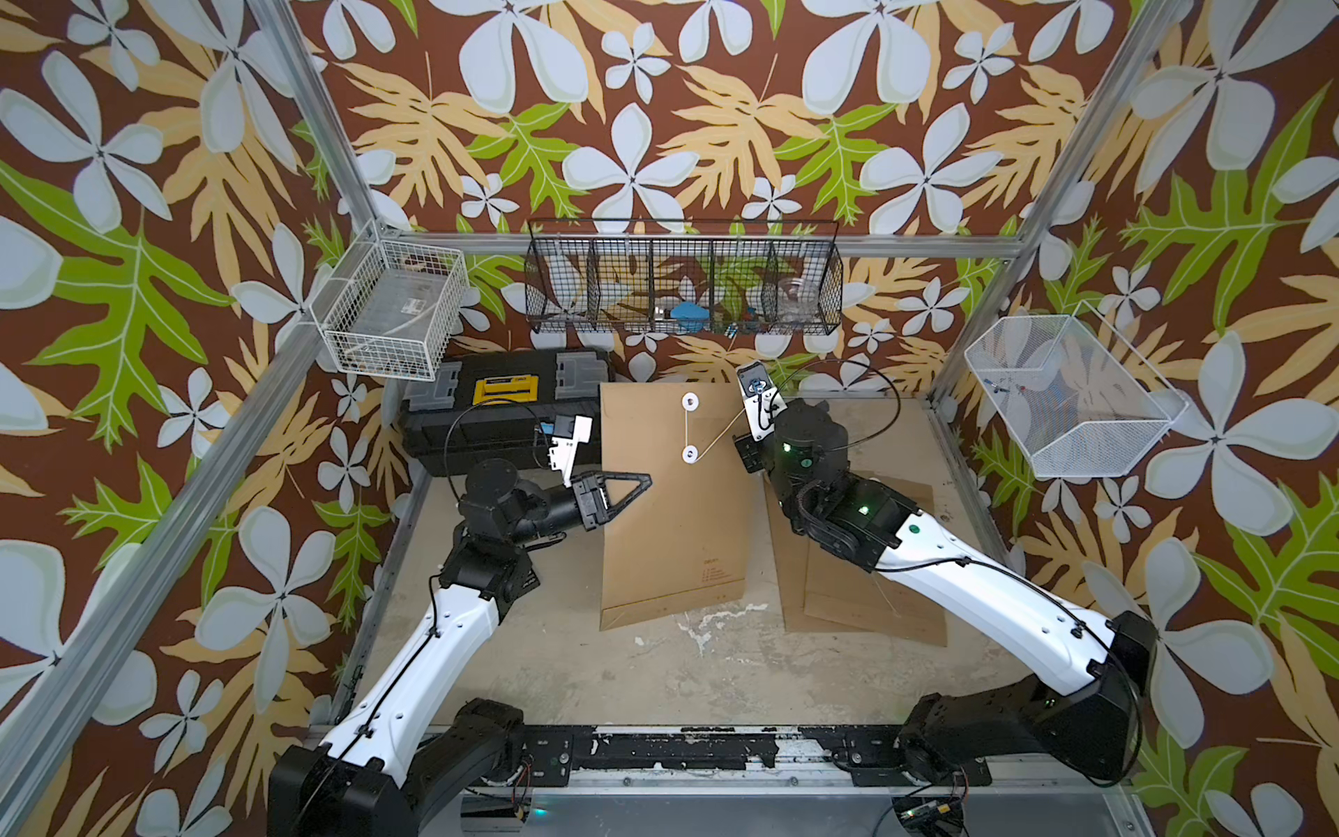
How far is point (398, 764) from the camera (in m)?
0.416
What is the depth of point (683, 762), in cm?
76.0
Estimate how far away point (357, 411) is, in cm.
90.4
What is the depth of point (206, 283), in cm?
59.7
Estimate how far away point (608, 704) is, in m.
0.811
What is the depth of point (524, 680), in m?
0.832
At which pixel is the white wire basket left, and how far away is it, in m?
(389, 309), 0.863 m
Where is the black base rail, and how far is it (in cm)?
(868, 754), 76.1 cm
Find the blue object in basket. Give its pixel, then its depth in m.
(692, 316), 0.961 m
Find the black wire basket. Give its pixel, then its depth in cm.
(654, 277), 99.1 cm
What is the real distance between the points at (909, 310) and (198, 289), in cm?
116.5
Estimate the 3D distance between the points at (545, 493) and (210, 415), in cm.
40.2
